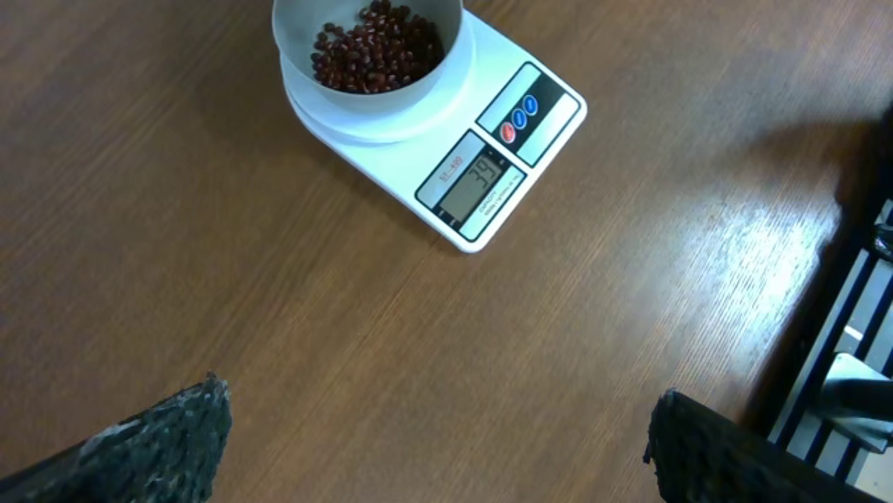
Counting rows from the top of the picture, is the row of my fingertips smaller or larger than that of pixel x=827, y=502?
smaller
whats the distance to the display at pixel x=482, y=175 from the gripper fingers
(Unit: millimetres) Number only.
256
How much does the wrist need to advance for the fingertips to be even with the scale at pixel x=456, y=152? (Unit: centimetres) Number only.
26.0
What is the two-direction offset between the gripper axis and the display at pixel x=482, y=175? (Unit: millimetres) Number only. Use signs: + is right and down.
25, 24
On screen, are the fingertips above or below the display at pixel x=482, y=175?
below
